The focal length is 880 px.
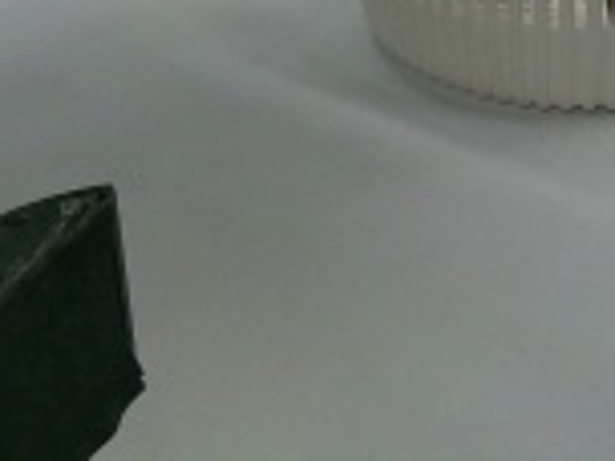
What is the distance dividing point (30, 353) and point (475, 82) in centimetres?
22.2

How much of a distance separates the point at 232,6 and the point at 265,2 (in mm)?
14

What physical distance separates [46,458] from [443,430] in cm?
11.8

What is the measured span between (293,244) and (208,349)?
4.1 centimetres

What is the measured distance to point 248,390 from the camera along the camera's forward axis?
201 mm

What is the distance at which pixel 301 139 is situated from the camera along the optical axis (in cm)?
28.3

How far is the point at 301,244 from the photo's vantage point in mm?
239

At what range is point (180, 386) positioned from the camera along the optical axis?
205 millimetres

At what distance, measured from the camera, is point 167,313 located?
22.5 cm

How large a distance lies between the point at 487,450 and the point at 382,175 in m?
0.104

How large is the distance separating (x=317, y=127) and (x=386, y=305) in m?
0.090

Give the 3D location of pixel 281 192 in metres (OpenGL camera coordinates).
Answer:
(-0.007, 0.011, -0.261)

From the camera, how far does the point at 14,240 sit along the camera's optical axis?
7.9 centimetres

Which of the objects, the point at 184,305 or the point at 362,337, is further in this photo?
the point at 184,305

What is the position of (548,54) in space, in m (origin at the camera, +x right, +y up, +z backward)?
(0.073, 0.053, -0.256)

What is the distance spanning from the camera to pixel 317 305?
0.719ft

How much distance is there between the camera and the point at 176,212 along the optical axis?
0.260 metres

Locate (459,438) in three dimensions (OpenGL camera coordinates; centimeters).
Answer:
(3.1, -4.2, -17.9)

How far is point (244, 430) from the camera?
19.2cm
